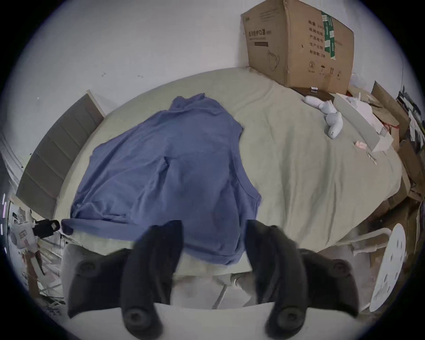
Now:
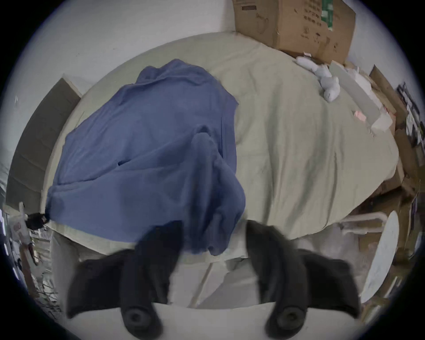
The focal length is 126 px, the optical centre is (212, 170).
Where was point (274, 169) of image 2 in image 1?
[286, 203]
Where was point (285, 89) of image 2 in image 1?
[296, 132]
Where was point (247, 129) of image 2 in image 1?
[266, 172]
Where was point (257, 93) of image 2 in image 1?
[273, 139]
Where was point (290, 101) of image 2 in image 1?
[299, 144]
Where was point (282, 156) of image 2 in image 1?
[292, 192]
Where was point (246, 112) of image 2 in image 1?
[265, 157]
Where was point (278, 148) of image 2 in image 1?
[289, 186]
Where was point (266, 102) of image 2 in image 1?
[280, 147]
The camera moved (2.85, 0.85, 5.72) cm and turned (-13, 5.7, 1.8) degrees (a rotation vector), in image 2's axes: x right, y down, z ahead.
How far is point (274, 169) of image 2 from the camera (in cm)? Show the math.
Match in image 1: (286, 203)
Lens distortion: too large to triangulate
Depth: about 14.7 cm
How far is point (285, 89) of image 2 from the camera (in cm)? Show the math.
Match in image 1: (296, 132)
Lens distortion: too large to triangulate
Depth: about 20.5 cm
